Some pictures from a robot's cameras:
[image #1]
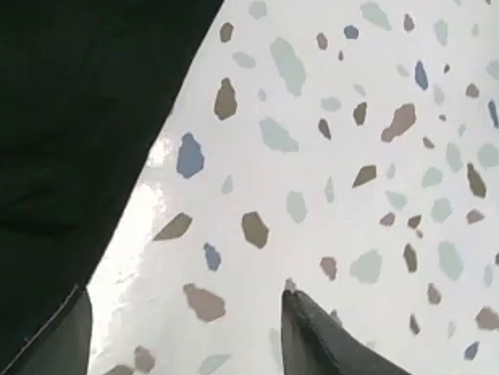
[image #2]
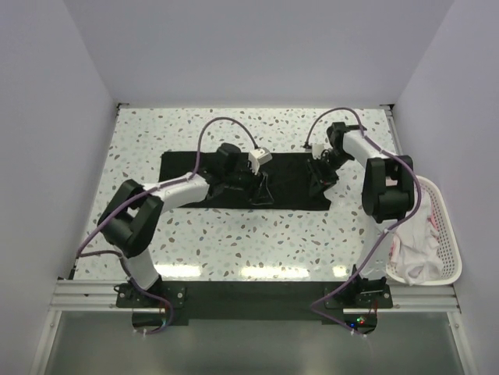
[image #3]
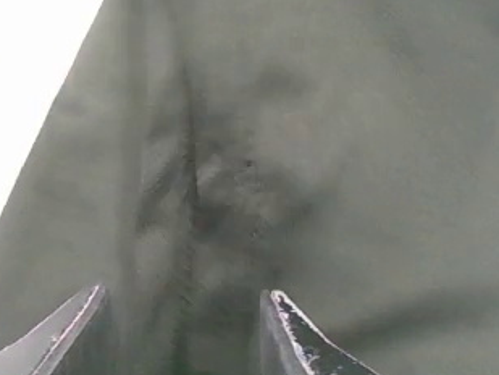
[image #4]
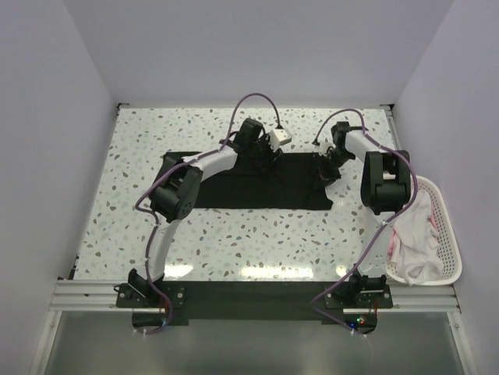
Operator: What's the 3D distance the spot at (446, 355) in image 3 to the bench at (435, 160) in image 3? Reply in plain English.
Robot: It comes to 0.055 meters.
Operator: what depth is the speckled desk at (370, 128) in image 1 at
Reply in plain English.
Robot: Roughly 0.316 meters from the viewpoint.
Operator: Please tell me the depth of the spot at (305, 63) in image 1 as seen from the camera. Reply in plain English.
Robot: 0.302 meters, roughly.
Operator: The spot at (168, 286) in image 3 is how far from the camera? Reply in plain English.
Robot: That's 0.176 meters.
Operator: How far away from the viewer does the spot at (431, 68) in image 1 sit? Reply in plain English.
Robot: The spot at (431, 68) in image 1 sits about 0.348 meters away.
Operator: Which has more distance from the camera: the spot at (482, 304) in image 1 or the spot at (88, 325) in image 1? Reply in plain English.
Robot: The spot at (482, 304) in image 1 is deeper.
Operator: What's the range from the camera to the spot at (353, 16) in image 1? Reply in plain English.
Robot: Depth: 0.323 meters.
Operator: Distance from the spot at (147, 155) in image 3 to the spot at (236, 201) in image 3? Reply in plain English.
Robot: Close to 0.029 meters.
